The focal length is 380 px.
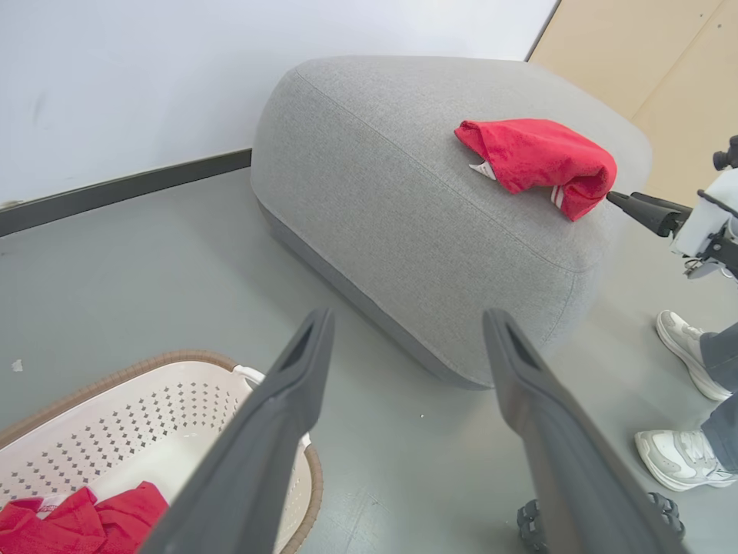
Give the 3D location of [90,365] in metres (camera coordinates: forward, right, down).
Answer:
(0.529, -0.358, 0.114)

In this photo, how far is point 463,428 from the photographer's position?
611mm

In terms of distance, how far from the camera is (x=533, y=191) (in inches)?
17.64

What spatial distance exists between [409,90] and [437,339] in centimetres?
36.5

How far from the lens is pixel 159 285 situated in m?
0.639

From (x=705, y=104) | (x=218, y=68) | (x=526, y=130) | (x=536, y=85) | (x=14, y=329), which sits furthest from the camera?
(x=705, y=104)

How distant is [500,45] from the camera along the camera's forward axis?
141.4 cm

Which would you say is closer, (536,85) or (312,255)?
(312,255)

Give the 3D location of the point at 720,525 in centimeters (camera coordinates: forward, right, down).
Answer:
(62.9, 66.3, 47.5)

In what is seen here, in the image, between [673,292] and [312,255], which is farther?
[673,292]

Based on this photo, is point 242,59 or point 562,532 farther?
point 242,59

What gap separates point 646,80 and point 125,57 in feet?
5.633

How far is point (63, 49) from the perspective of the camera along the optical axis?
50.9 cm

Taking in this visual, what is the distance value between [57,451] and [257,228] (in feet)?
1.629

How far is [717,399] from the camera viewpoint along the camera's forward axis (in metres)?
0.825

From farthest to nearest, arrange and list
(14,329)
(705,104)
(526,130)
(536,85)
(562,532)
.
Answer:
(705,104) > (536,85) > (14,329) > (526,130) > (562,532)

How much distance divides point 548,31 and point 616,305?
1201 mm

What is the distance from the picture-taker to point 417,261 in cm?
49.5

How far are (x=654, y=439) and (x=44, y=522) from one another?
2.886 feet

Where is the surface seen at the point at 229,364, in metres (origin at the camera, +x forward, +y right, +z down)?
(0.409, -0.141, 0.089)

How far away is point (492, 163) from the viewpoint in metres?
0.422

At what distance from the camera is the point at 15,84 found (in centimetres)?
50.0

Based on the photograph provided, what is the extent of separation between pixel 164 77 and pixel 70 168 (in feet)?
0.664
